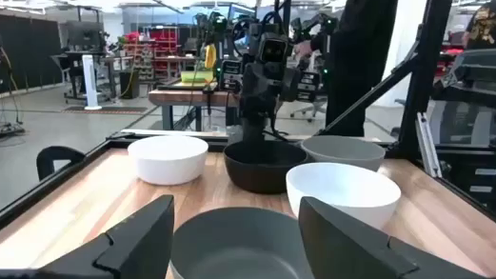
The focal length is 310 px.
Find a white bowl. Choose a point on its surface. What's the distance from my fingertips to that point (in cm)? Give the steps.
Where the fingertips would meet: pixel (243, 211), depth ≈ 11.0 cm
White bowl: pixel (181, 168), depth ≈ 56.7 cm
Ahead = object depth - fingertip depth = 56.7 - 11.0 = 45.7 cm
Right of the fingertips ≈ -7.1 cm
Down from the fingertips ≈ 0.0 cm
Total distance = sqrt(ahead^2 + right^2 + down^2) = sqrt(45.7^2 + (-7.1)^2 + 0.0^2) = 46.2 cm
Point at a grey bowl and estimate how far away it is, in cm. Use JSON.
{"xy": [238, 264], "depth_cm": 37.8}
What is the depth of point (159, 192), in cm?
55.2
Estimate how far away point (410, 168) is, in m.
0.679
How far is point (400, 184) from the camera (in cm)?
59.5
